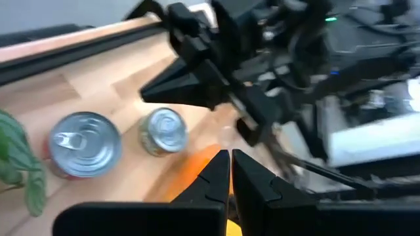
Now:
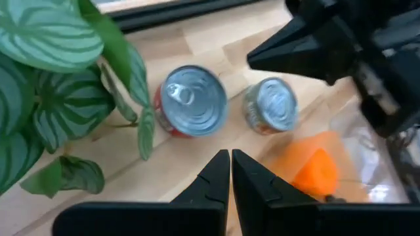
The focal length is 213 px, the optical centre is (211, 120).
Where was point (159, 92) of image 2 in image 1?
[47, 143]
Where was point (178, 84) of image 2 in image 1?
[67, 132]
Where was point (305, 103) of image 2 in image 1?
[196, 121]
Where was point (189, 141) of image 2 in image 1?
[89, 180]
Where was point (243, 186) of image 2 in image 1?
on the gripper
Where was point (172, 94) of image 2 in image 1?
[61, 143]
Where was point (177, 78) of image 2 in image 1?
[65, 127]
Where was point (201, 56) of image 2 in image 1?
[90, 97]
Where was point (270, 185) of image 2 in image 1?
on the gripper
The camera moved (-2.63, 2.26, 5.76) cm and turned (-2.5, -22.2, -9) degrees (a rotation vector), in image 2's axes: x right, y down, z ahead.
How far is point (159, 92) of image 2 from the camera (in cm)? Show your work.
Match in image 1: (47, 143)
Lens distortion: small
Without the rotation = (47, 143) rotated by (2.5, 22.2, 9) degrees = (152, 115)
Shift in y = 115 - 92 = 23 px
Pixels from centre = 115 - 120 = -5 px
Depth = (focal length · move down - pixels from centre · move ahead) / shift = (213 · 2.26 - (-5) · 5.76) / 23 = (481.38 - (-28.8)) / 23 = 510.18 / 23 = 22.2 cm
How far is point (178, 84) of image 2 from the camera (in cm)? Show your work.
Match in image 1: (67, 132)
Lens distortion: small
Without the rotation = (67, 132) rotated by (2.5, 22.2, 9) degrees = (167, 108)
Shift in y = 108 - 84 = 24 px
Pixels from centre = 108 - 120 = -12 px
Depth = (focal length · move down - pixels from centre · move ahead) / shift = (213 · 2.26 - (-12) · 5.76) / 24 = (481.38 - (-69.12)) / 24 = 550.5 / 24 = 22.9 cm
